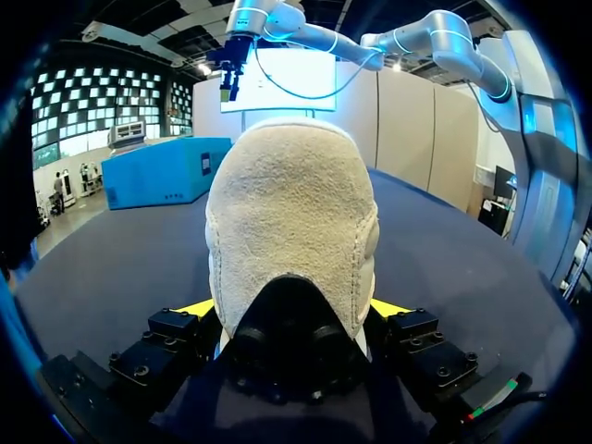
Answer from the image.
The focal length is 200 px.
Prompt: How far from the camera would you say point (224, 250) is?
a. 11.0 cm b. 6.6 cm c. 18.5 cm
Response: b. 6.6 cm

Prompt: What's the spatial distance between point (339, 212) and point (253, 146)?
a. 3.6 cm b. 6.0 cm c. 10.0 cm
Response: a. 3.6 cm

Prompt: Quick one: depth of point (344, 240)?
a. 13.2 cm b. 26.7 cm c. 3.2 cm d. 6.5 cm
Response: d. 6.5 cm

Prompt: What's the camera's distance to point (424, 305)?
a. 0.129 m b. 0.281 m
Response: a. 0.129 m

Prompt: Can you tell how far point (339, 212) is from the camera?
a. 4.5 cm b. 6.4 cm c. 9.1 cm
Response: b. 6.4 cm

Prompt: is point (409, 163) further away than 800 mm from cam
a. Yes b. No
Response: a. Yes

